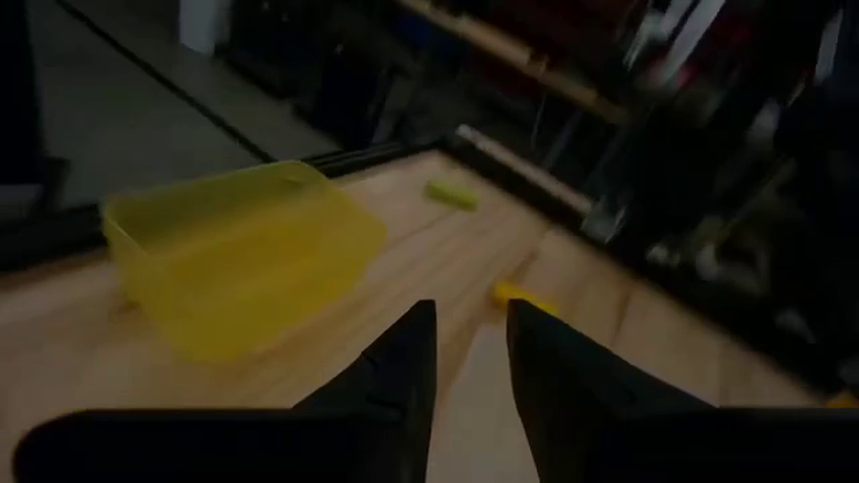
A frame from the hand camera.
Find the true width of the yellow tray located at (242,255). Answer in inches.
8.0 inches

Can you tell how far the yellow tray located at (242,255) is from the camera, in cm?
38.3 centimetres

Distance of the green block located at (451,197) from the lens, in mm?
632 millimetres

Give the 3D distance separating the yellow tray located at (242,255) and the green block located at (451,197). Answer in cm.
32.6 centimetres

